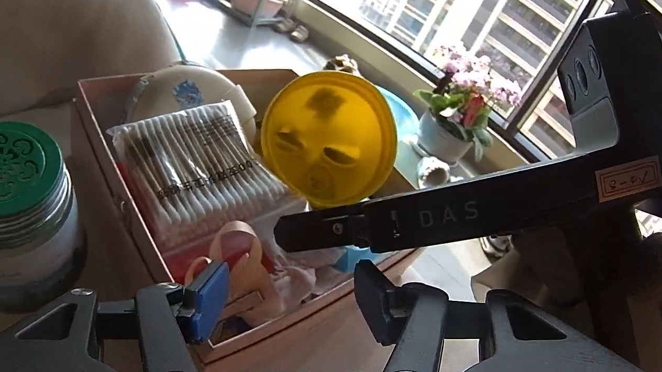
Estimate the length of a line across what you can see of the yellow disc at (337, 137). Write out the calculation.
True size: about 9.2 cm
Endpoints: (282, 88), (386, 180)
Apparent size = sqrt((386 - 282)^2 + (180 - 88)^2) = 139 px
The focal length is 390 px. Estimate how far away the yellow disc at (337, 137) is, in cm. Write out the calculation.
Distance = focal length * true size / apparent size = 390 * 9.2 / 139 = 25.8 cm
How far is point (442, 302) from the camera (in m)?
0.092
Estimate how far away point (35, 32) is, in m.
0.233
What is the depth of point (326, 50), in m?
2.150
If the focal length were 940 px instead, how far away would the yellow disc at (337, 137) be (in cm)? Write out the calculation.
Distance = focal length * true size / apparent size = 940 * 9.2 / 139 = 62.2 cm
